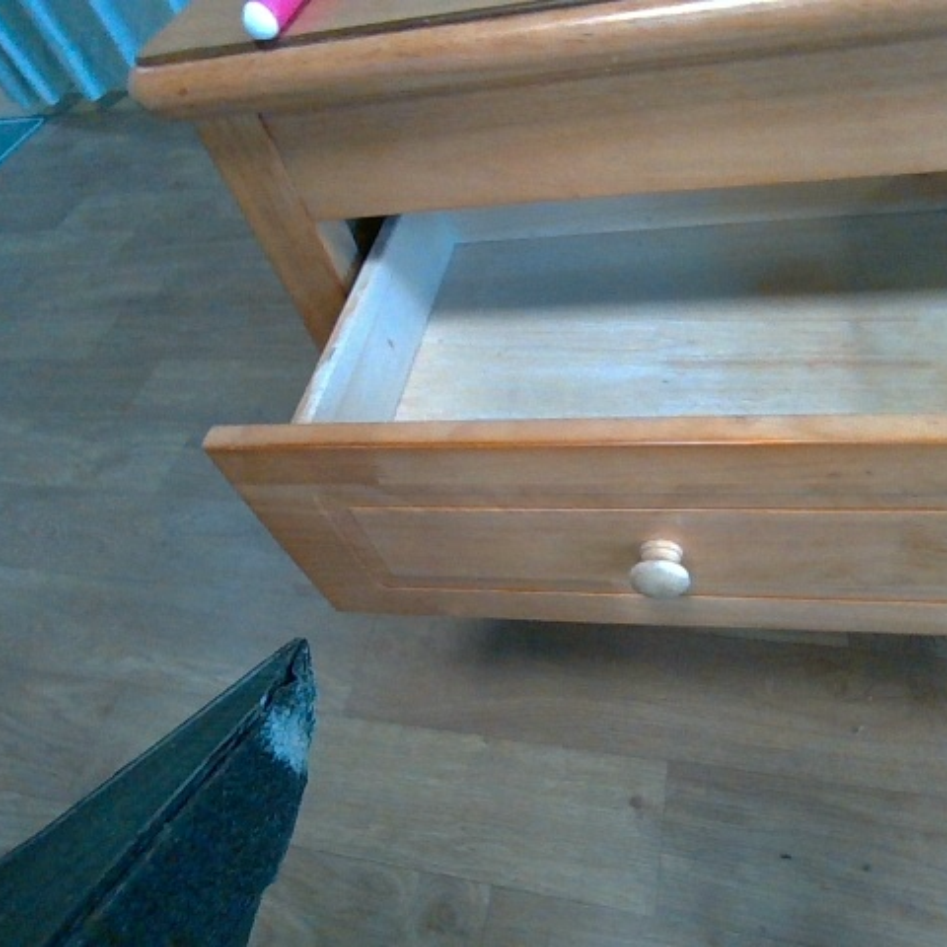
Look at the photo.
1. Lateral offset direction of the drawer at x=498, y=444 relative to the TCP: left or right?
From the hand's current position, the drawer at x=498, y=444 is to the left.
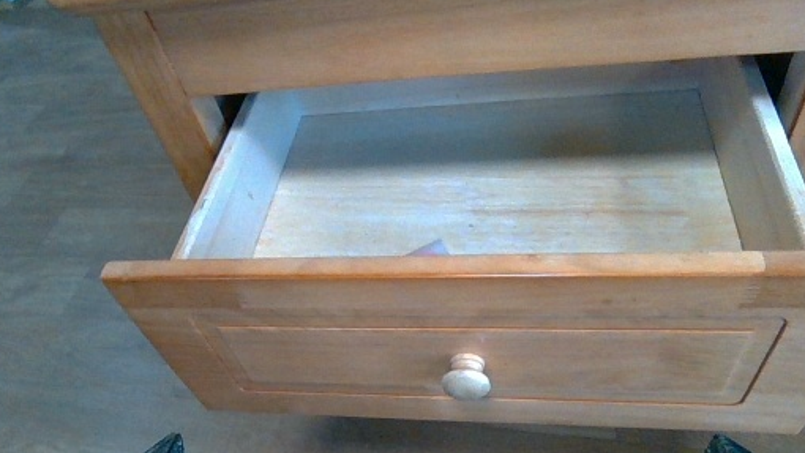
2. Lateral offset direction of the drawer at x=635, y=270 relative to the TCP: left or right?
From the hand's current position, the drawer at x=635, y=270 is to the right.
